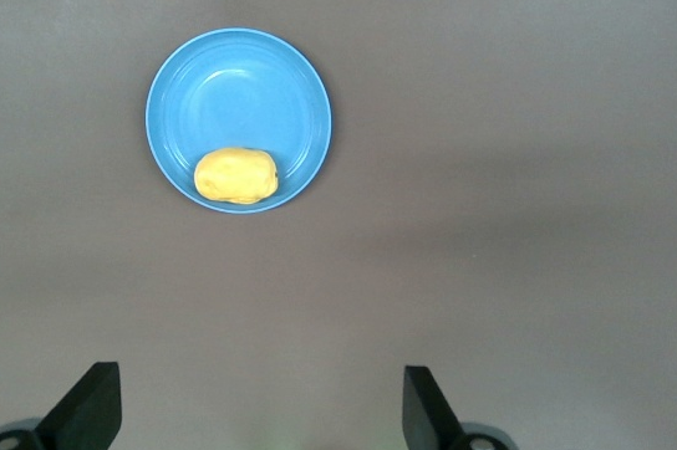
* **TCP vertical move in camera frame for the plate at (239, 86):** Up.
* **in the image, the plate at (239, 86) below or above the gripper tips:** Above.
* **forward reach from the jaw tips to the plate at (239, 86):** 0.380 metres.
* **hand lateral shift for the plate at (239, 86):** Left 0.049 metres.
